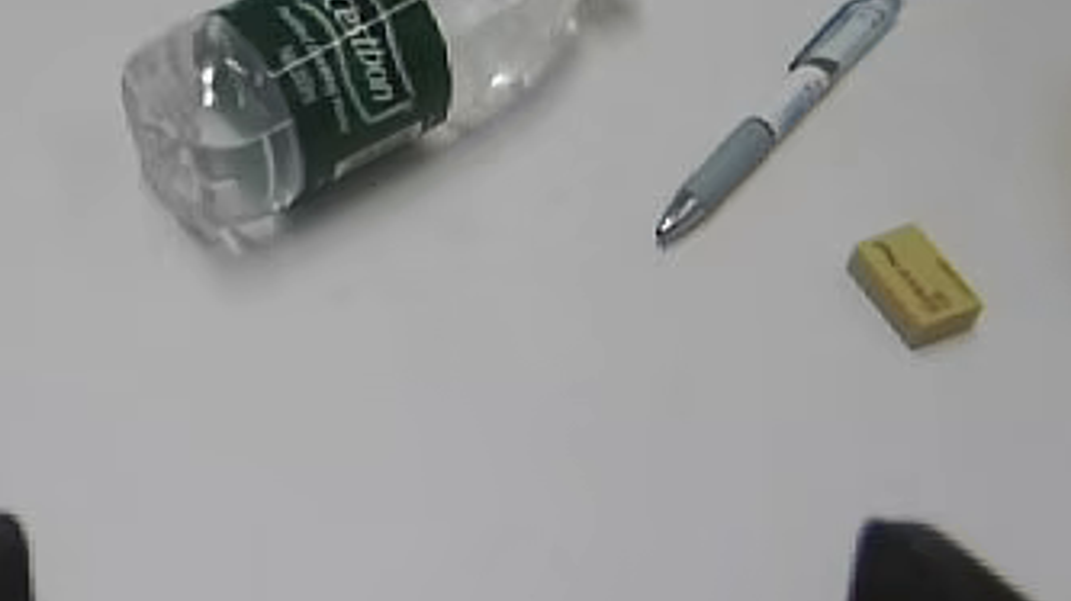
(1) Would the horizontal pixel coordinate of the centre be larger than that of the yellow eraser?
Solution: no
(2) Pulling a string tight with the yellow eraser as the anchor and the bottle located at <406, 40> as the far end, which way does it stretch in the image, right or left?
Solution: left
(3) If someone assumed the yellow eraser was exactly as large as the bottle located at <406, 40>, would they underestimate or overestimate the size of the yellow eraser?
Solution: overestimate
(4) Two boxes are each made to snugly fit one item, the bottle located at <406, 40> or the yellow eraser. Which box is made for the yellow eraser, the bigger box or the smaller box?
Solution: the smaller box
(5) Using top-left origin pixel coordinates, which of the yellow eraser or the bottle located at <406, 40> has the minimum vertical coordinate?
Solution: the bottle
